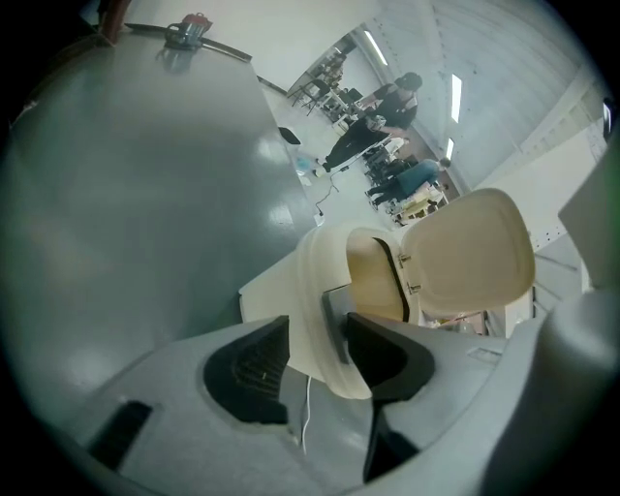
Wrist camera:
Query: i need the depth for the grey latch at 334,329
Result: ~119 mm.
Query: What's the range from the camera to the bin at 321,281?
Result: ~128 mm.
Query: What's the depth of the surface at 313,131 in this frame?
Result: ~2349 mm.
